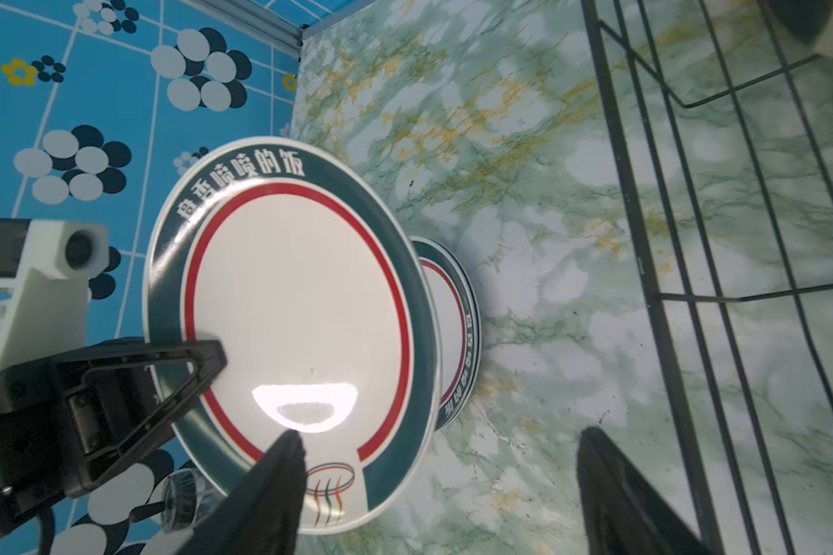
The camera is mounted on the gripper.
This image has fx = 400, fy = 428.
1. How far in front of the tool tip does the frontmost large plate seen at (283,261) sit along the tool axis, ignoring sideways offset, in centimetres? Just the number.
10.7
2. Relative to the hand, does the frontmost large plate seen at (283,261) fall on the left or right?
left
